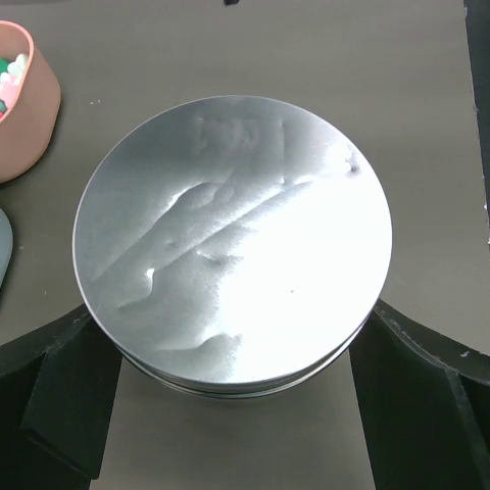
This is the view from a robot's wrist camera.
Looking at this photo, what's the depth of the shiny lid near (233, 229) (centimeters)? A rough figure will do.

About 10 centimeters from the camera.

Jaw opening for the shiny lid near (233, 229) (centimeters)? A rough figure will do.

Best guess: 8 centimeters.

